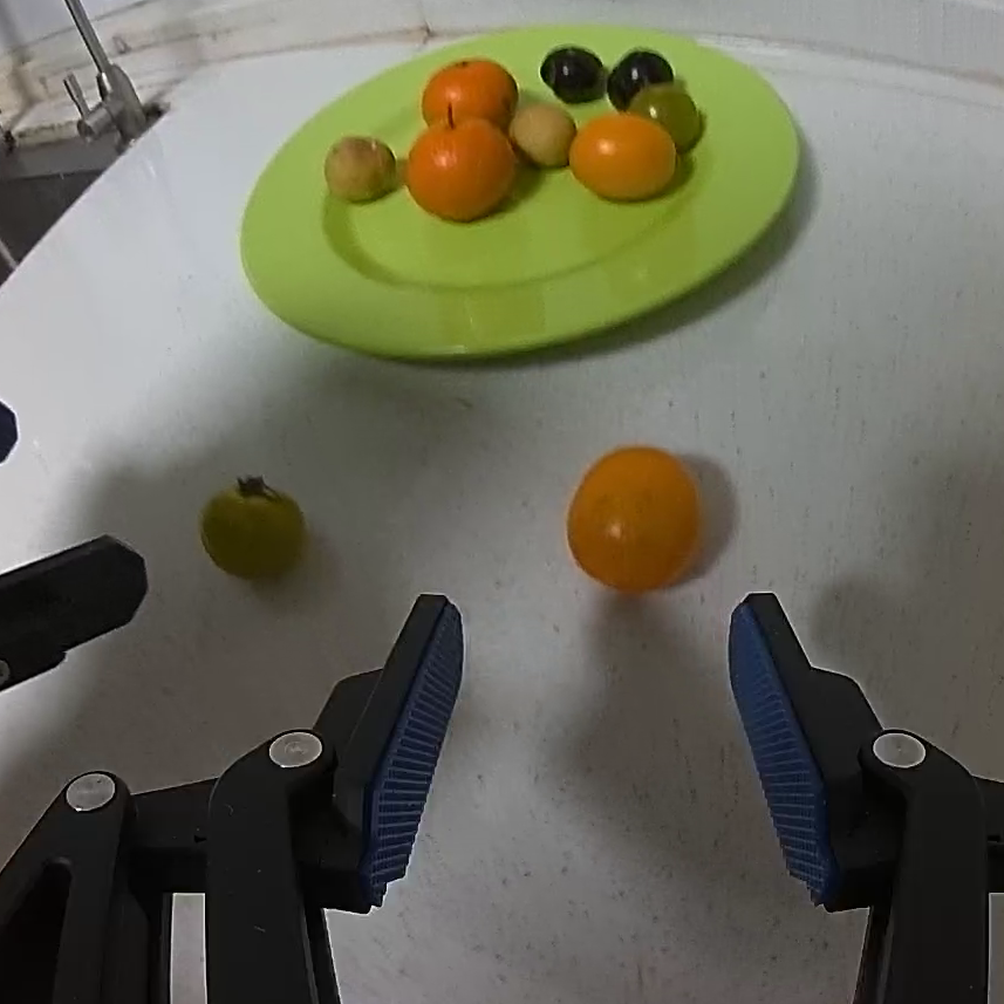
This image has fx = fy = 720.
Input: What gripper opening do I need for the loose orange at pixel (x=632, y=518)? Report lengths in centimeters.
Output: Around 3.1 centimeters across.
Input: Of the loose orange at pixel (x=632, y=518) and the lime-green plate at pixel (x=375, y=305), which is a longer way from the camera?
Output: the lime-green plate
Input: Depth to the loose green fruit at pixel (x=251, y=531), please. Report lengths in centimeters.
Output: Close to 17.0 centimeters.
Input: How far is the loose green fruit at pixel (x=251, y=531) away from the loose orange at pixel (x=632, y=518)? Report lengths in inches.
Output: Somewhere around 3.9 inches.
